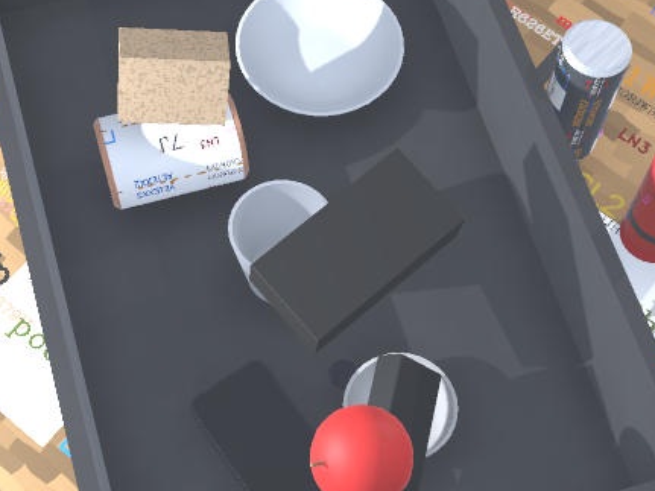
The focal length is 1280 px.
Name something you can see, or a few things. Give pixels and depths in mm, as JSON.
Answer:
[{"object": "can", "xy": [169, 157], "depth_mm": 990}, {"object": "box", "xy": [354, 250], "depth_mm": 902}, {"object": "bowl", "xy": [319, 46], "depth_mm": 1115}]

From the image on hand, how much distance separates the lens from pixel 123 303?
1006 millimetres

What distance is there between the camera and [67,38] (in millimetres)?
1116

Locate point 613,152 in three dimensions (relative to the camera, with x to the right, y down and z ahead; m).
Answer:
(0.241, -0.078, 1.084)

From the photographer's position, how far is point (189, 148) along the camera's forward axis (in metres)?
0.99

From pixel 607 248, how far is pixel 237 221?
272mm

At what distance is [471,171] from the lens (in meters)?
1.07

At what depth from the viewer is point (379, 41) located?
3.637 ft

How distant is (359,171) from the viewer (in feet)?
3.50

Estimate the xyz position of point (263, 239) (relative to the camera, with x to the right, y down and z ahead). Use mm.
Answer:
(-51, -5, 1017)

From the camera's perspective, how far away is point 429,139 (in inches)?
42.56

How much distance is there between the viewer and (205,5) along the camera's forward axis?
3.727ft
